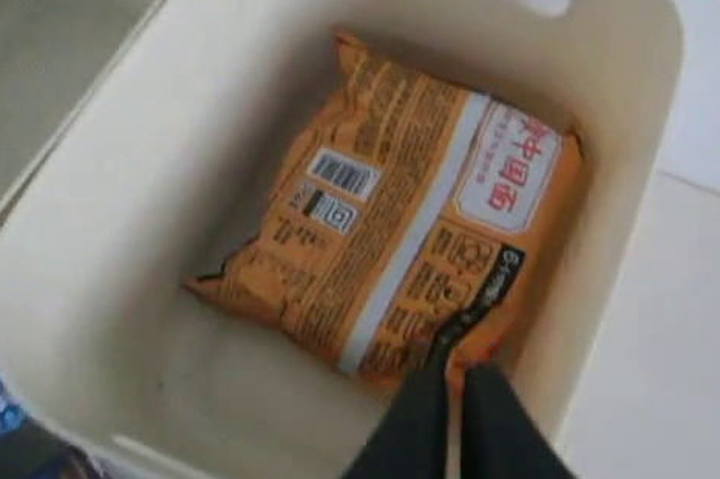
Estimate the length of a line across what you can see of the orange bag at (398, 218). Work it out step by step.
Real size ~ 13.3 cm
Edges: (324, 359), (467, 90)
Apparent size = sqrt((467 - 324)**2 + (359 - 90)**2) = 305 px
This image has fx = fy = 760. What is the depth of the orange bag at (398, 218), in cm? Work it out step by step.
Depth = focal length * real size / apparent size = 760 * 13.3 / 305 = 33.1 cm
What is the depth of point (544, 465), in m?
0.086
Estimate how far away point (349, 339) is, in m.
0.318
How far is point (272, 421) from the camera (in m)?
0.341
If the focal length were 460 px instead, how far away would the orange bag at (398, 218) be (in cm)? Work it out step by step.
Depth = focal length * real size / apparent size = 460 * 13.3 / 305 = 20.1 cm
